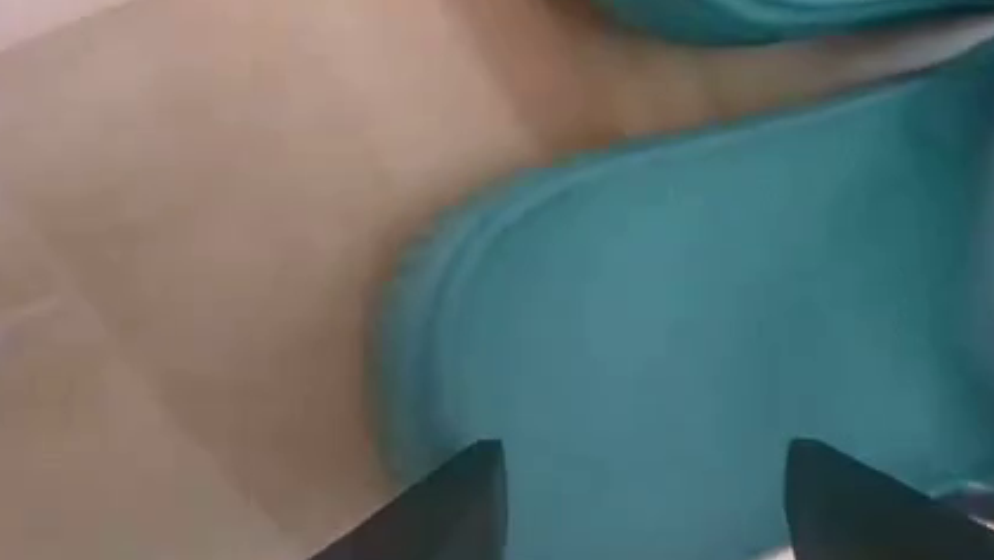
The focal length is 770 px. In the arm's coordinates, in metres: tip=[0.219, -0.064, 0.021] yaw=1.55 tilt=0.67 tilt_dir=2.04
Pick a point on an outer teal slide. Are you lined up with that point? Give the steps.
Outer teal slide: at (827, 308)
Spot straight below the gripper: (527, 423)
Offset right in the image ≈ 0.072 m
Offset up in the image ≈ 0.019 m
Image right, in the arm's axes = (cos(yaw), sin(yaw)) = (cos(1.55), sin(1.55)) = (0.021, 1.000)
Image up, in the arm's axes = (-sin(yaw), cos(yaw)) = (-1.000, 0.021)
Move = offset right × image right + offset up × image up = 0.072 × (0.021, 1.000) + 0.019 × (-1.000, 0.021) = (-0.017, 0.072) m
New position = tip + move = (0.219, -0.064) + (-0.017, 0.072) = (0.202, 0.008) m
Distance to move = √((-0.017)² + 0.072²) = 0.074 m
Lined up (within 0.02 m)? 0.074 ≥ 0.02, so no
